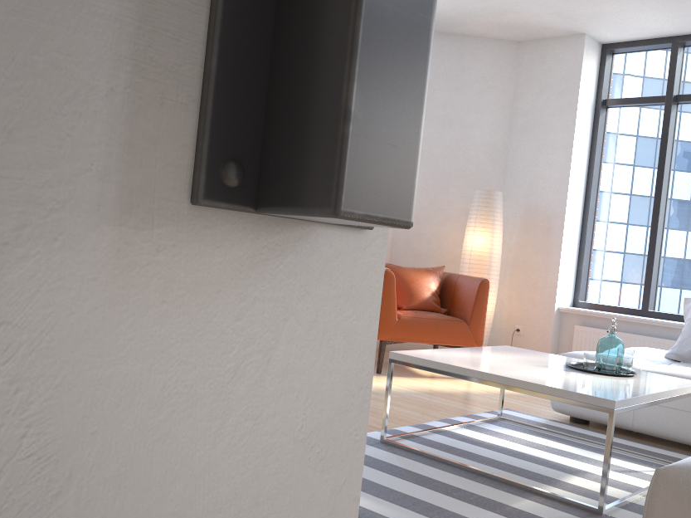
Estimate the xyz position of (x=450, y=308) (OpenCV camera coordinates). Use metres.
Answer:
(0.86, 0.40, 6.00)

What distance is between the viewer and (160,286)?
310mm

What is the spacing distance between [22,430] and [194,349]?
79mm

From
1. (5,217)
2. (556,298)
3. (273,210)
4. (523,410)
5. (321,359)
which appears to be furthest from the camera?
(556,298)

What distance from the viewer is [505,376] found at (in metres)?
3.06

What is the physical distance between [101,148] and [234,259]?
0.27 ft

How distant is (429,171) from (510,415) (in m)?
3.00

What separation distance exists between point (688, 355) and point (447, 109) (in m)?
3.26

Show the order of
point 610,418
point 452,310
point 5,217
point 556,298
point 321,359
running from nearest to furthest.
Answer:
1. point 5,217
2. point 321,359
3. point 610,418
4. point 452,310
5. point 556,298

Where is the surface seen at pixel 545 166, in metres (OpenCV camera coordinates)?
(1.80, -0.83, 6.61)

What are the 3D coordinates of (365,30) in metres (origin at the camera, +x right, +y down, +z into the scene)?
(0.01, -0.10, 0.31)

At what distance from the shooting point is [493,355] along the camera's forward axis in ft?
12.2

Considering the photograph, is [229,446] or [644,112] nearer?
[229,446]

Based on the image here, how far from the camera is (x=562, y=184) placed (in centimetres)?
648

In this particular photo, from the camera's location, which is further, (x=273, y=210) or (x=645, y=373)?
(x=645, y=373)

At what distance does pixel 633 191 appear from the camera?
6.53m

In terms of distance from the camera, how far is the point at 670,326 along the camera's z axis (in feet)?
19.2

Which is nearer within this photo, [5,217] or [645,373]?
[5,217]

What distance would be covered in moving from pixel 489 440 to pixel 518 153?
3.71 metres

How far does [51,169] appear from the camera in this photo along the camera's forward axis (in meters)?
0.27

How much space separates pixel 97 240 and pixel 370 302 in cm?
17

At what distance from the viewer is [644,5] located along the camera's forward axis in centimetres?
563

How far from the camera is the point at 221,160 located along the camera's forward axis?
1.06ft
